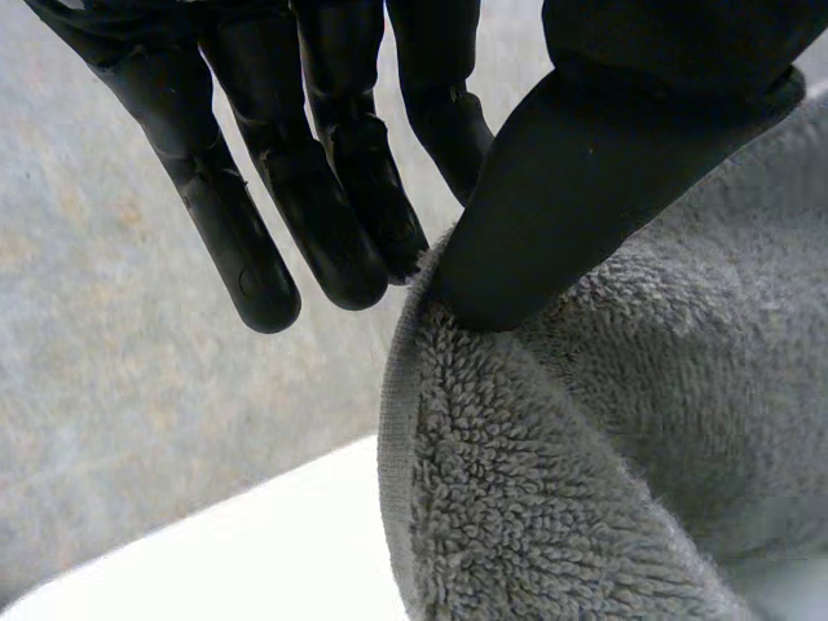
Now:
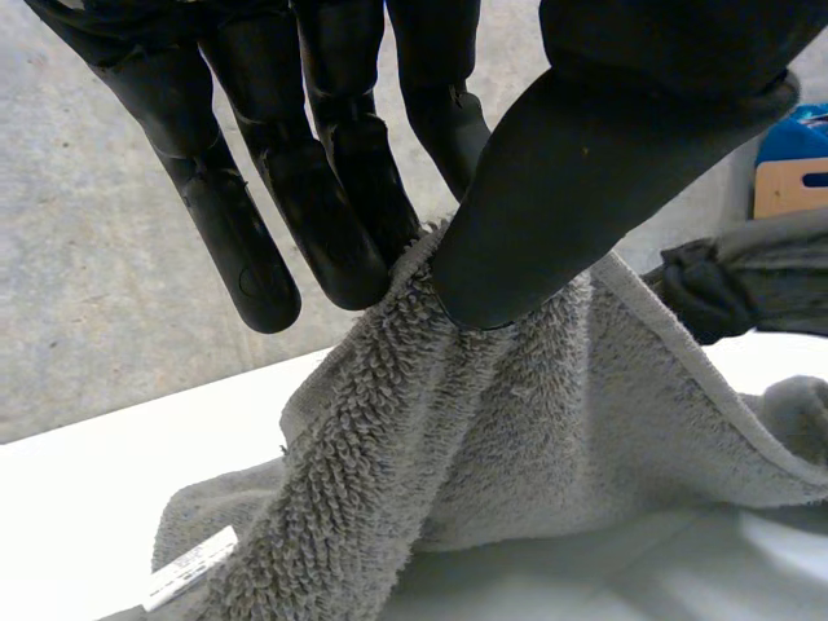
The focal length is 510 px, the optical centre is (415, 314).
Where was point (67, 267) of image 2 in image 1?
[253, 354]
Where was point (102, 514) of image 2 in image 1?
[326, 566]
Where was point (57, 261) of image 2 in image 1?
[245, 350]
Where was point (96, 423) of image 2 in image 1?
[286, 481]
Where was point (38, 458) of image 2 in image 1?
[252, 516]
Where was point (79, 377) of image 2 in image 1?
[268, 443]
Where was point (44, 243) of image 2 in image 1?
[235, 337]
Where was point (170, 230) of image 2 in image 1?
[326, 311]
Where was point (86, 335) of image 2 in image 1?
[270, 408]
